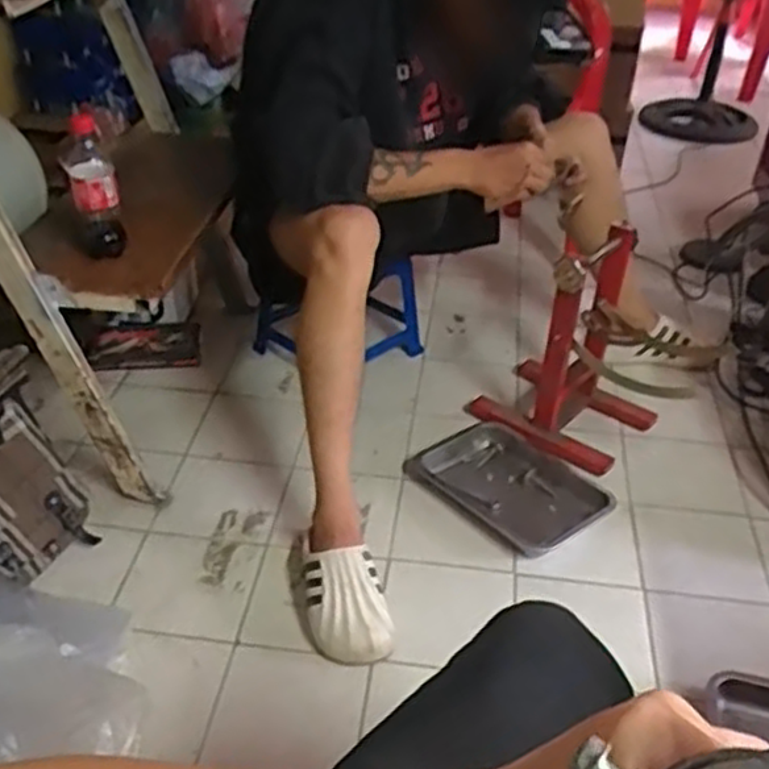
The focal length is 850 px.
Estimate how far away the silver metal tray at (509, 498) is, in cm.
148.9
